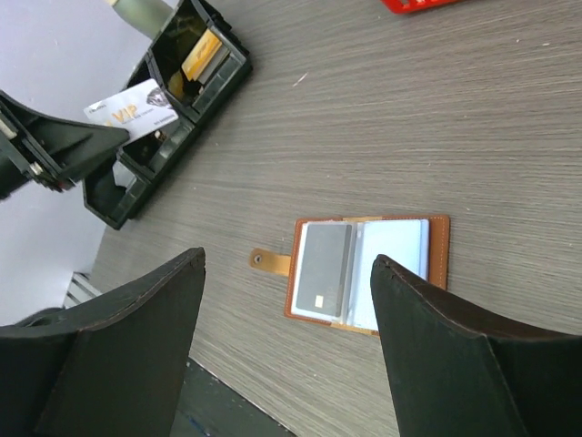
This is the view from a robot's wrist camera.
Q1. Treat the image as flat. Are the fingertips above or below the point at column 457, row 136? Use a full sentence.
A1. In the image, the fingertips are below the point at column 457, row 136.

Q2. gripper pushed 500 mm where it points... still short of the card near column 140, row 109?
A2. No

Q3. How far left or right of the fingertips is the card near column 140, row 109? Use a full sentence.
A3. The horizontal offset in the image from the tool tip to the card near column 140, row 109 is 17 cm left.

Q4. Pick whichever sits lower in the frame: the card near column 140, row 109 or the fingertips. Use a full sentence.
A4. The fingertips are lower in the frame.

